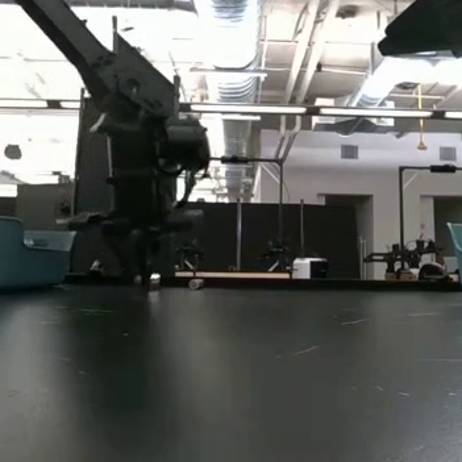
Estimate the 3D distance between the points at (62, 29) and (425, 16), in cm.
41.4
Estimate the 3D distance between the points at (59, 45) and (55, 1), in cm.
4.8
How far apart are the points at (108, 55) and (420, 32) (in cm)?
38.2
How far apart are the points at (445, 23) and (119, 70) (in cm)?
38.2
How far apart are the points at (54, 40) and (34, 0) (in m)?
0.04
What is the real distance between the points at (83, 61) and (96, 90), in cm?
3.6
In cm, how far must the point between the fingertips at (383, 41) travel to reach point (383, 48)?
1.5
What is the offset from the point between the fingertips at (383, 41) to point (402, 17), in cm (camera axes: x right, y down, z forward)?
0.5, -0.7, -2.4
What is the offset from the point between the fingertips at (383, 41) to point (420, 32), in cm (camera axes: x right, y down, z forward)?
1.8, 0.5, -2.6
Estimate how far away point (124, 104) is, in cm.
53.3
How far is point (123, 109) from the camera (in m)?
0.54
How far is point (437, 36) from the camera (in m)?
0.34
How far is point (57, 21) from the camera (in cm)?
50.9
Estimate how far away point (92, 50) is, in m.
0.53
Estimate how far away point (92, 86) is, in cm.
54.1
